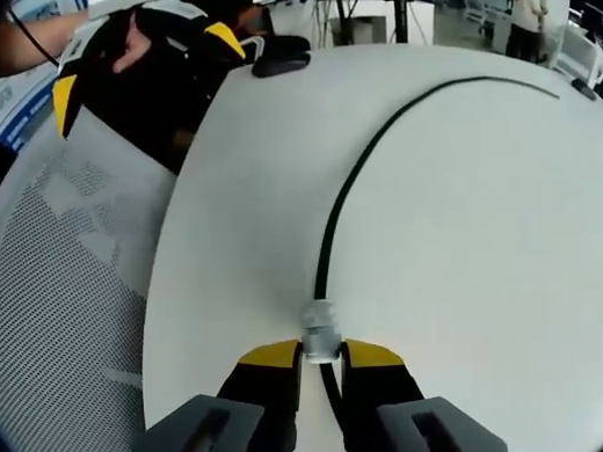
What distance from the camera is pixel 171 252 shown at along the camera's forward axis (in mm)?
188

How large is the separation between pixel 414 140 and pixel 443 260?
123 millimetres

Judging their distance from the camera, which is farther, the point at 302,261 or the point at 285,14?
the point at 285,14

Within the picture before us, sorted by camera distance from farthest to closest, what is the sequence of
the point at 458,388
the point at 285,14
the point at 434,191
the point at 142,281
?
1. the point at 285,14
2. the point at 142,281
3. the point at 434,191
4. the point at 458,388

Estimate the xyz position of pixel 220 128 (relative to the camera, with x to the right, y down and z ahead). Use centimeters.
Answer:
(-10.3, -12.3, 28.2)

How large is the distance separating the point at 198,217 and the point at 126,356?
150mm

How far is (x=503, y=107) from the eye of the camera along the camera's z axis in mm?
220

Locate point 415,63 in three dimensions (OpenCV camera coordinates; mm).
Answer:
(189, -275, 313)

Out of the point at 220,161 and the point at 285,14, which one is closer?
the point at 220,161

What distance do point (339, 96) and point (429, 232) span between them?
0.676 ft

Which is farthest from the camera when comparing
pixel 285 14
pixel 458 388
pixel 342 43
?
pixel 342 43

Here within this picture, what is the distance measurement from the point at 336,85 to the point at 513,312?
1.055 ft

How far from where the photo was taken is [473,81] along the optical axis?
26.4cm

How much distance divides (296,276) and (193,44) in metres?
0.214

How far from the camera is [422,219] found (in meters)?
0.159

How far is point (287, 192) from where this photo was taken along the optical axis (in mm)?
196

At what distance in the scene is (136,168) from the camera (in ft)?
0.782

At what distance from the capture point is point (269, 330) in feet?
0.457

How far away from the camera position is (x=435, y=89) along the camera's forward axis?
0.818 ft

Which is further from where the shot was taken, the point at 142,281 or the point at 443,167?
the point at 142,281

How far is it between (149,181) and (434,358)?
1.048 feet

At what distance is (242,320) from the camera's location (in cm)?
14.6

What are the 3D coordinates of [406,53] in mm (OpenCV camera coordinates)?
(190, -319, 341)
